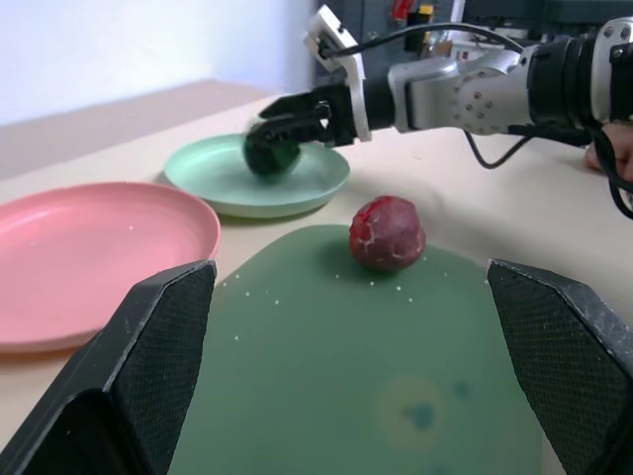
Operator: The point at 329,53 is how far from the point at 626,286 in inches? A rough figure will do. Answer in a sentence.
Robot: The point at 329,53 lies at a distance from the point at 626,286 of about 12 inches.
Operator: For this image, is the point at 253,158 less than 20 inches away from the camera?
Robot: yes
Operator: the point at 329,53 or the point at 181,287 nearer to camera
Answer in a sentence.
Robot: Between the point at 329,53 and the point at 181,287, the one more in the foreground is the point at 181,287.
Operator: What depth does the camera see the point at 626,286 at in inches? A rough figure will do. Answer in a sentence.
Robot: The distance between the lens and the point at 626,286 is 12 inches.
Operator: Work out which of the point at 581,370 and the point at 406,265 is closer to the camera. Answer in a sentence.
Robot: When the point at 581,370 and the point at 406,265 are compared by distance to the camera, the closer is the point at 581,370.
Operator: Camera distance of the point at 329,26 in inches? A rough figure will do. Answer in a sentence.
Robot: The point at 329,26 has a depth from the camera of 13 inches.
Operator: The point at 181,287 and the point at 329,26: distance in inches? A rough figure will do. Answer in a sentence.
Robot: Going straight from the point at 181,287 to the point at 329,26 covers 12 inches.
